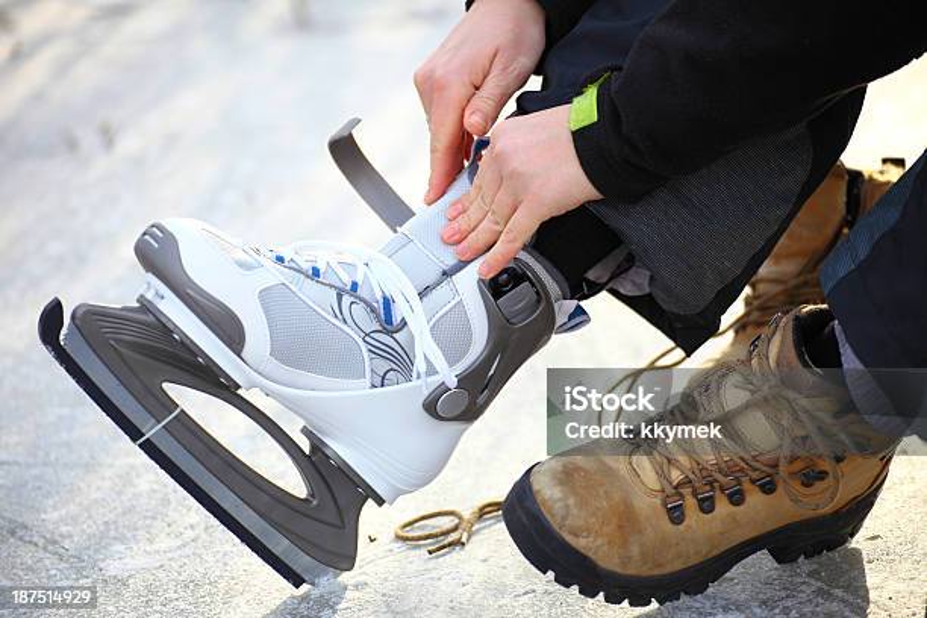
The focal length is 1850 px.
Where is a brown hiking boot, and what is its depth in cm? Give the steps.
Position in the image: (709, 483)
Edges: (527, 556), (861, 417)
Size in the image = √((861 − 527)² + (556 − 417)²) = 362 px
Actual size ≈ 25.7 cm
Depth = focal length × actual size ÷ size in the image = 1850 × 25.7 ÷ 362 = 131.3 cm
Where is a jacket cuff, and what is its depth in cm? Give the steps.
Position in the image: (606, 144)
Edges: (583, 88), (630, 200)
Size in the image = √((630 − 583)² + (200 − 88)²) = 121 px
Actual size ≈ 8.4 cm
Depth = focal length × actual size ÷ size in the image = 1850 × 8.4 ÷ 121 = 128.4 cm
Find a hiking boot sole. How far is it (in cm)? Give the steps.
Position in the image: (679, 580)
Edges: (524, 556), (852, 538)
Size in the image = √((852 − 524)² + (556 − 538)²) = 328 px
Actual size ≈ 23.2 cm
Depth = focal length × actual size ÷ size in the image = 1850 × 23.2 ÷ 328 = 130.9 cm
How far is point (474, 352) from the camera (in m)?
1.355
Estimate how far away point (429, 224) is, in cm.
139.1
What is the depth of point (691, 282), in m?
1.332
